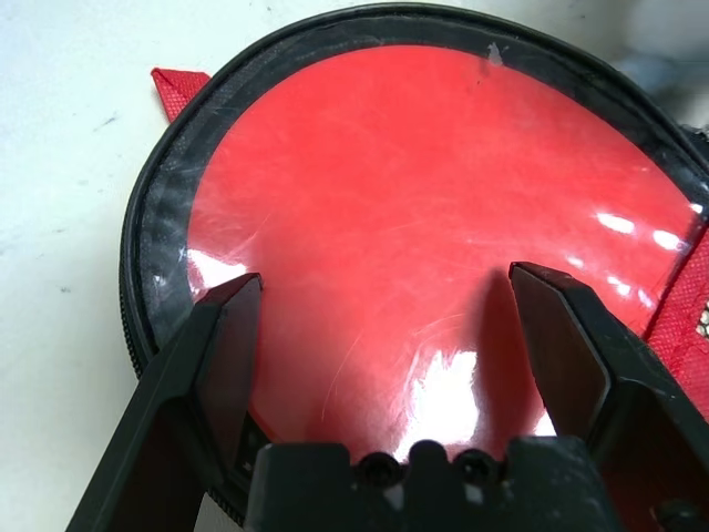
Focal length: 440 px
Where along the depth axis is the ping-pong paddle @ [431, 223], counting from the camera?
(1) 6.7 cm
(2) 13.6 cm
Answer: 2
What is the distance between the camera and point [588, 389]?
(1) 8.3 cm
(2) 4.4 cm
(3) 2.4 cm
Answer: 1
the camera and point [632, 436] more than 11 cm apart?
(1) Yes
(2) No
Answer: 2
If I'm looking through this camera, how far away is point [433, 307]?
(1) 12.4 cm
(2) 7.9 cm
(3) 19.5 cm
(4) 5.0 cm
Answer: 1
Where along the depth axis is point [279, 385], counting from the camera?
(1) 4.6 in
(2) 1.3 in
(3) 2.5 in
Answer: 1
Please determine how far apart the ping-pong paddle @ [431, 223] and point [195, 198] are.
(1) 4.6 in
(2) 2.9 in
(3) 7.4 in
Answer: 2
